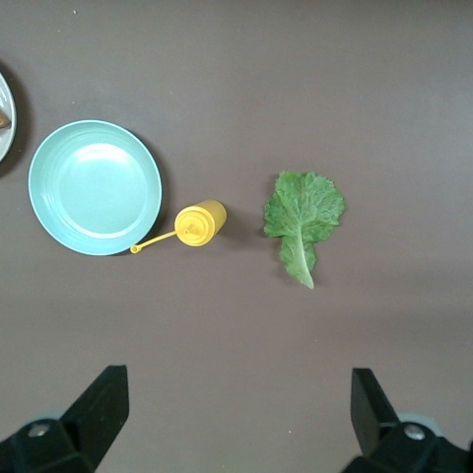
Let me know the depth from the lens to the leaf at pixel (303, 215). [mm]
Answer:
563 millimetres
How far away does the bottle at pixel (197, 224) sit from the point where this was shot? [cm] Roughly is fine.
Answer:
44 centimetres
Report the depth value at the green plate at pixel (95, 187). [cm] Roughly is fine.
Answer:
58 centimetres
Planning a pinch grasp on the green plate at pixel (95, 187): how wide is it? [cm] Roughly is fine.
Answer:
20 centimetres
